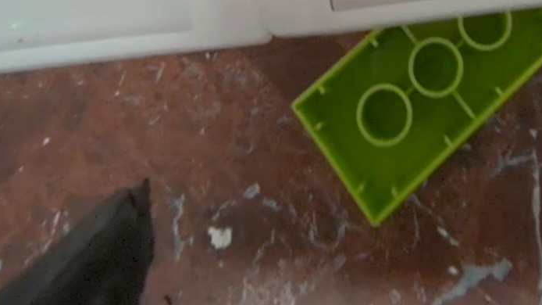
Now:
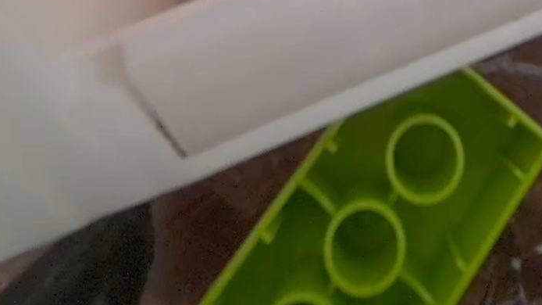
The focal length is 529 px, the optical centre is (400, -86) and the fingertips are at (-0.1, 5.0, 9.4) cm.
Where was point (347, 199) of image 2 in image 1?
[429, 34]
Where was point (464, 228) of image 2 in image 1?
[504, 72]
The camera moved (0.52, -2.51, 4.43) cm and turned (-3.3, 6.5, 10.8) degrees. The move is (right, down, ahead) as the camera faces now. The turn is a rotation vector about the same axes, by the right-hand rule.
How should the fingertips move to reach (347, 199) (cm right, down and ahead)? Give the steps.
Match in image 1: (429, 34)
Lens distortion: small
Corrected for the turn = (429, 34) rotated by (3.3, -6.5, -10.8) degrees = (388, 0)
Parallax in y = 0 - 199 = -199 px
Pixels from centre = 0 - (-86) = 86 px
Depth = (focal length * move down - pixels from centre * move ahead) / parallax = (529 * (-2.51) - 86 * 4.43) / (-199) = (-1327.79 - 380.98) / (-199) = -1708.77 / (-199) = 8.6 cm
Right of the camera: about -0.9 cm
Down from the camera: about 4.3 cm
From the fingertips = (right, down, depth) - fingertips = (-0.9, 4.3, 8.6) - (-0.1, 5.0, 9.4) = (-0.8, -0.7, -0.8) cm
Would the fingertips close on that exact spot? maybe
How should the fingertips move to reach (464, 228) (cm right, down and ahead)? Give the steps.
Match in image 1: (504, 72)
Lens distortion: small
Corrected for the turn = (504, 72) rotated by (3.3, -6.5, -10.8) degrees = (466, 21)
Parallax in y = 21 - 228 = -207 px
Pixels from centre = 21 - (-86) = 107 px
Depth = (focal length * move down - pixels from centre * move ahead) / parallax = (529 * (-2.51) - 107 * 4.43) / (-207) = (-1327.79 - 474.01) / (-207) = -1801.8 / (-207) = 8.7 cm
Right of the camera: about 1.1 cm
Down from the camera: about 4.8 cm
From the fingertips = (right, down, depth) - fingertips = (1.1, 4.8, 8.7) - (-0.1, 5.0, 9.4) = (1.2, -0.2, -0.7) cm
Would the fingertips close on that exact spot? yes
